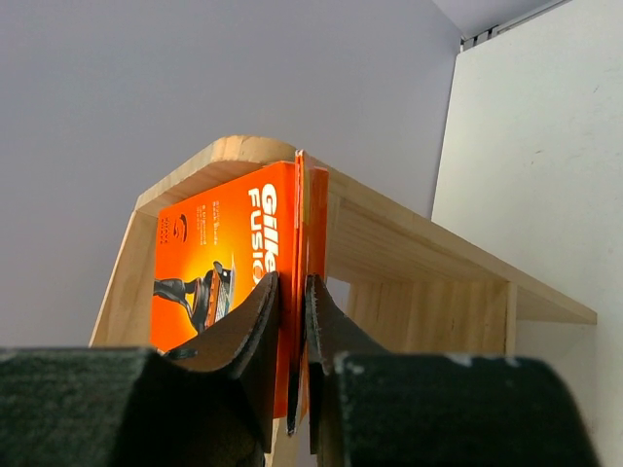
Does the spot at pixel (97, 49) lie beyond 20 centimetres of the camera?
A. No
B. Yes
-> B
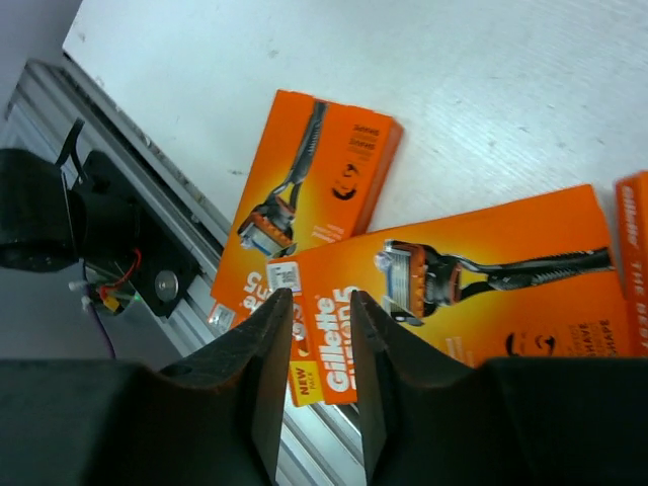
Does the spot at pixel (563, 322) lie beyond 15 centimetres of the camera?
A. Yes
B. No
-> A
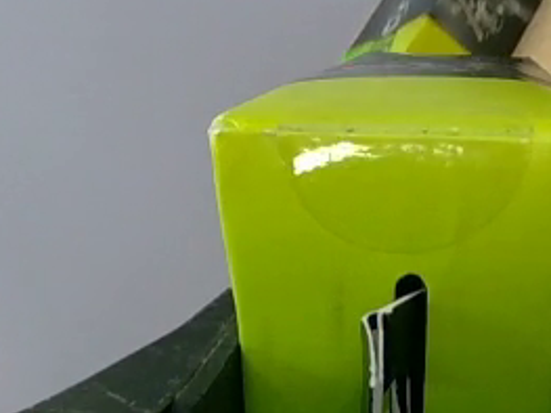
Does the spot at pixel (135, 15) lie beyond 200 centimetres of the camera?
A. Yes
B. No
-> B
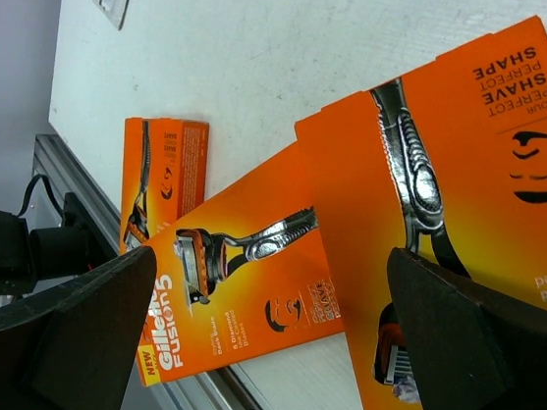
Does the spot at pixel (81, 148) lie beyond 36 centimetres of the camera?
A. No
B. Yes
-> B
